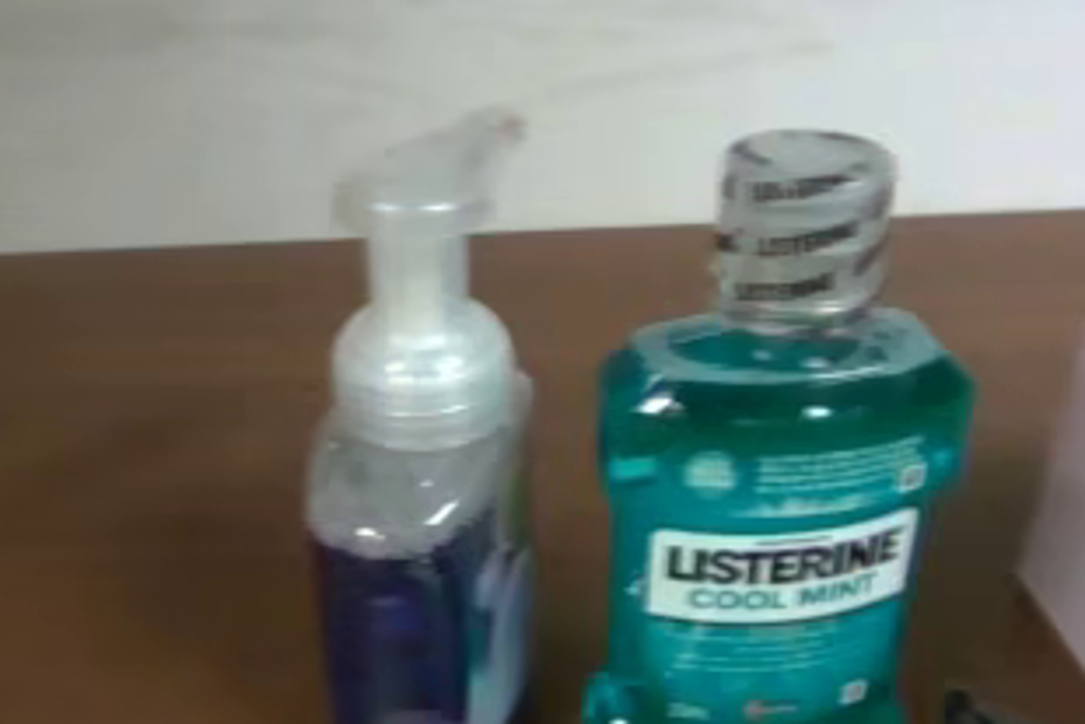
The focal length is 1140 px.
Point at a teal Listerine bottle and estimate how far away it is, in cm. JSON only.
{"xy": [785, 400], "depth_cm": 22.4}
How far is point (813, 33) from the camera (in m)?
0.573
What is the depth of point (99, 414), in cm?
49.6
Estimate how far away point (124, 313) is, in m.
0.582
